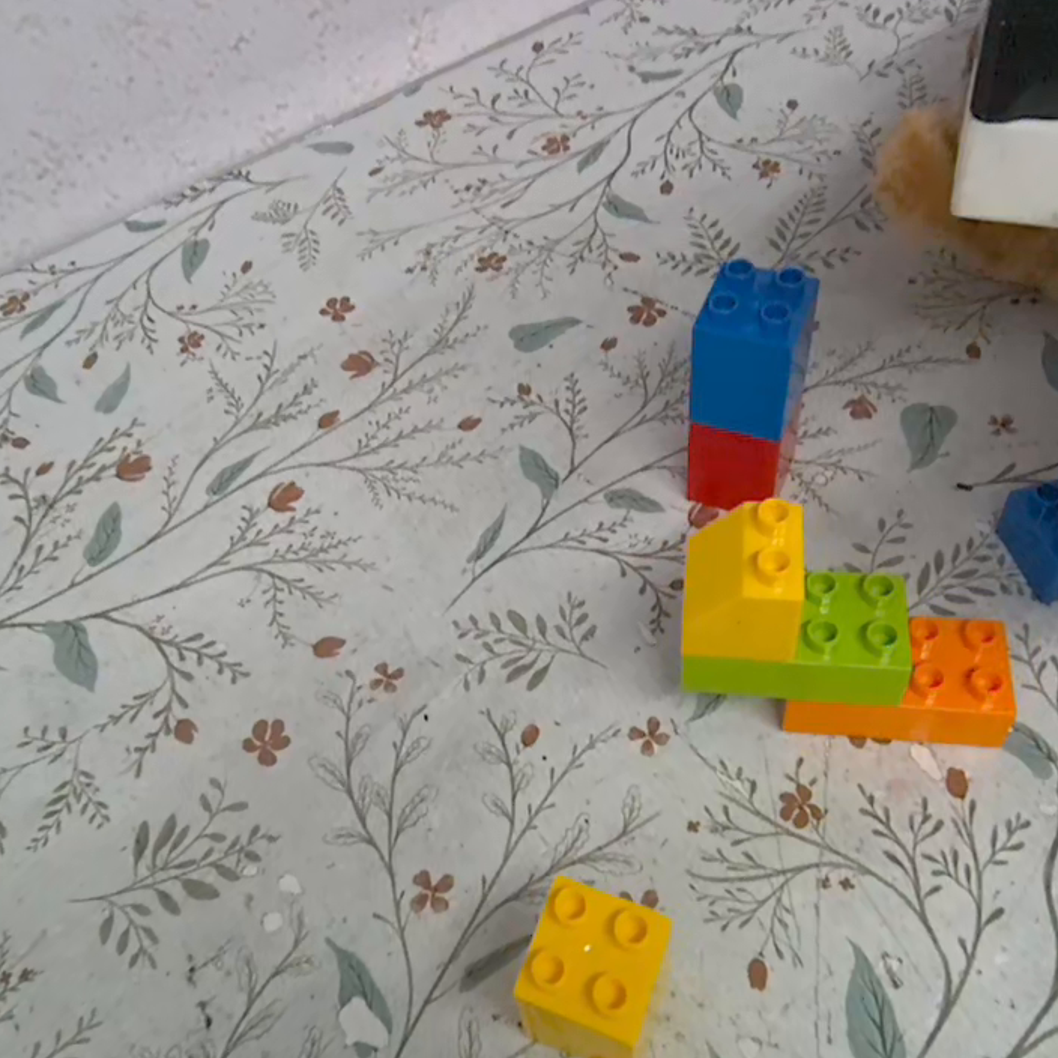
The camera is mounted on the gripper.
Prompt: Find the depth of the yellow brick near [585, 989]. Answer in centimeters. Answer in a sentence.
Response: The camera sees the yellow brick near [585, 989] at a depth of 25 cm.

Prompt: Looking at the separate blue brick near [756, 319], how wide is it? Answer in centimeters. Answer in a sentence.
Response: The width of the separate blue brick near [756, 319] is 4 cm.

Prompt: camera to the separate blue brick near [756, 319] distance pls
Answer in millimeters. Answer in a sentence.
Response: The separate blue brick near [756, 319] lies at roughly 315 mm from the camera.

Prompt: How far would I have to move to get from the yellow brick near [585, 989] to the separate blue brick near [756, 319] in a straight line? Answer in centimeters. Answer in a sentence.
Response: A straight line from the yellow brick near [585, 989] to the separate blue brick near [756, 319] would be 19 cm long.

